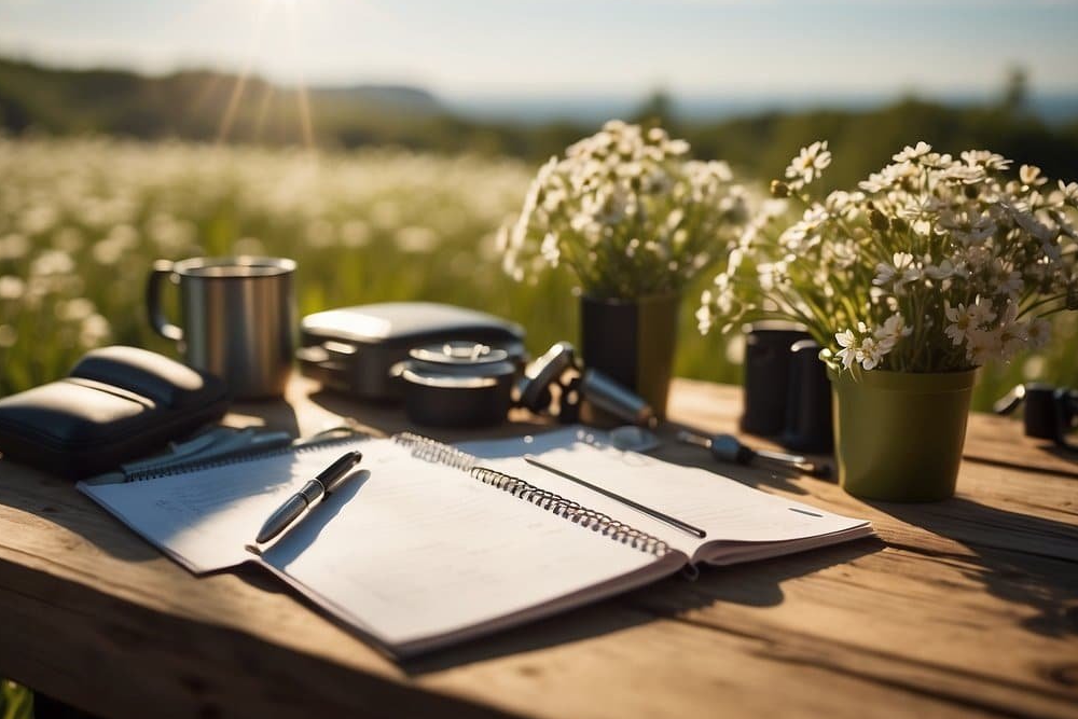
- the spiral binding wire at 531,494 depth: 65 centimetres
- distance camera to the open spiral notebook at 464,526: 62 centimetres
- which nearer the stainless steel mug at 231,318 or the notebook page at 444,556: the notebook page
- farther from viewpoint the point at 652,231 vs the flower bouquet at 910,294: the point at 652,231
